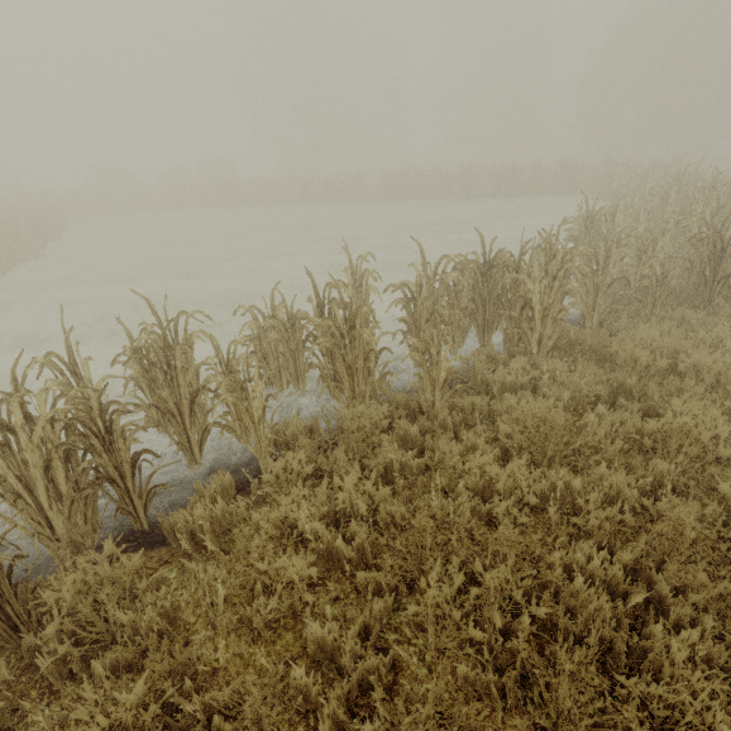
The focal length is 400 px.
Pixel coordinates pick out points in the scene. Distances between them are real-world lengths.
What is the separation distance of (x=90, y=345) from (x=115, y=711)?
867 cm

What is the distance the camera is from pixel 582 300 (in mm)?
7114

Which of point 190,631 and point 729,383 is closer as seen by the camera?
point 190,631

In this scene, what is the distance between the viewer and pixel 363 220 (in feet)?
69.5

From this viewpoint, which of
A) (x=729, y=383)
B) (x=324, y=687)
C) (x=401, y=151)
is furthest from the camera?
(x=401, y=151)

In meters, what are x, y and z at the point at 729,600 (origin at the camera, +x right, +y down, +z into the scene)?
(2.40, 1.55, 2.77)

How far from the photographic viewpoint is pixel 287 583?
3.41 meters

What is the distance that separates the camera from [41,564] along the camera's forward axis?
3737 millimetres

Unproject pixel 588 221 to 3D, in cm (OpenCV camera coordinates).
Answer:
(497, -321, 905)

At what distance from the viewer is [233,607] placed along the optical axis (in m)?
3.25

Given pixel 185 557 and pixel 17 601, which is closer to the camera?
pixel 17 601

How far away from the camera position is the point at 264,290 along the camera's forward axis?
12.2 meters

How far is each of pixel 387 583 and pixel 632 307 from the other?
6.27 metres

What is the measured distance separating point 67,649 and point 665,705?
3.75 metres

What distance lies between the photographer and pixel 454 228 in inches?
722

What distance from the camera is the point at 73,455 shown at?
3.72 meters

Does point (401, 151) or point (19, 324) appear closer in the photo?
point (19, 324)

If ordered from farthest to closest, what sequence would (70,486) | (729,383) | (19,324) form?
(19,324), (729,383), (70,486)

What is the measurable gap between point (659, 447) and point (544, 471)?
1.21m

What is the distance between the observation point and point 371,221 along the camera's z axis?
20.8m

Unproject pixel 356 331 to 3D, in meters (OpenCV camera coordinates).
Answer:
(-0.11, -0.40, 4.71)
